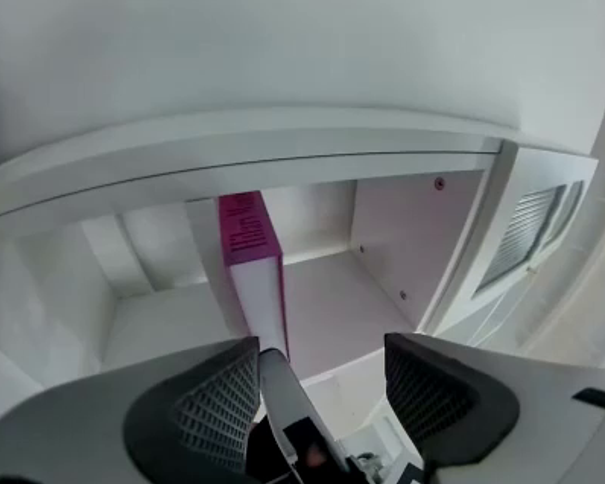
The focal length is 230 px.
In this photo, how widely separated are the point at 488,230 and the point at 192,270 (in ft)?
1.449

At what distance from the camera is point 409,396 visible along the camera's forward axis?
0.234 feet

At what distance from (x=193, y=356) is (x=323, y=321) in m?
0.288

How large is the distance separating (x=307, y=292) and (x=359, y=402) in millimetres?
537

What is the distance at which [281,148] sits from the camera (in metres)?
0.108

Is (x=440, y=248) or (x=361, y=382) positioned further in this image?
(x=361, y=382)

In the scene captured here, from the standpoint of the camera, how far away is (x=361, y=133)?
0.380ft

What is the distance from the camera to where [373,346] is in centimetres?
30.1

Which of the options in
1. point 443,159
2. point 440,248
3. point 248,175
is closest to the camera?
point 248,175

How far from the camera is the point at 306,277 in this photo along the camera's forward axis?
41.9cm

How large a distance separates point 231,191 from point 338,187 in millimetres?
321

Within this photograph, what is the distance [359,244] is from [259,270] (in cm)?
34.3

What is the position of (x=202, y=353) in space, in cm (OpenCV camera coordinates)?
(-3.6, 4.0, 7.6)

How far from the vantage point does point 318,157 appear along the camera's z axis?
0.384 feet

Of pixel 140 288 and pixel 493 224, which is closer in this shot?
pixel 493 224

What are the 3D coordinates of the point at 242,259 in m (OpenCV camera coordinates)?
(-0.031, 0.009, 0.116)

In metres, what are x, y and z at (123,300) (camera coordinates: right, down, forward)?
(-0.326, 0.110, 0.363)

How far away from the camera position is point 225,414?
0.069 metres

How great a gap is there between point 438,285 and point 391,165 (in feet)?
0.654

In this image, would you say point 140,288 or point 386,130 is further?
point 140,288

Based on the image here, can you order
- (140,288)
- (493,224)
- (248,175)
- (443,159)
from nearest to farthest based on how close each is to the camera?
(248,175), (443,159), (493,224), (140,288)

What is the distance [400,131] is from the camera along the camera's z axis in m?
0.122

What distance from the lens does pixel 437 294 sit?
26.8 centimetres
